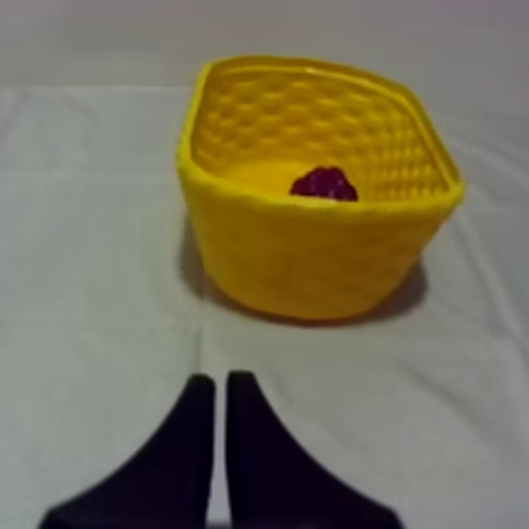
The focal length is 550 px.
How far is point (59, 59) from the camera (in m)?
0.603
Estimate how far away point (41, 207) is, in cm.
43.6
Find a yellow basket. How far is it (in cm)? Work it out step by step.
Pixel: (307, 256)
Edge pixels: (177, 157), (440, 223)
Span in pixels = sqrt((440 - 177)^2 + (223 - 157)^2) = 271 px
True span: about 15.9 cm
Distance from the camera = focal length * true span / span in pixels = 550 * 15.9 / 271 = 32.3 cm
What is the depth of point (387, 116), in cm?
44.3
